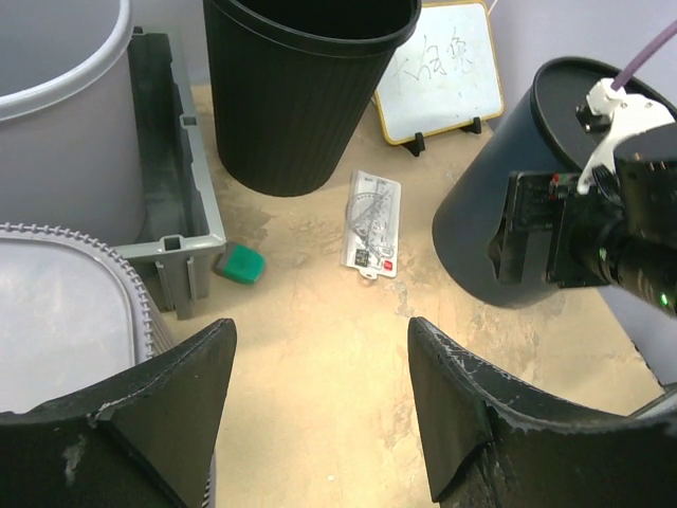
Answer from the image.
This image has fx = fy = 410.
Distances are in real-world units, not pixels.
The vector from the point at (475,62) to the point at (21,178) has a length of 73.0 cm.
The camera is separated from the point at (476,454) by 7.6 cm.
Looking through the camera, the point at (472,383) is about 8.7 cm away.
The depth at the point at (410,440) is 48.7 cm.
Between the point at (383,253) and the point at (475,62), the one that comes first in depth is the point at (383,253).
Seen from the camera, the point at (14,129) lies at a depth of 25.7 cm.
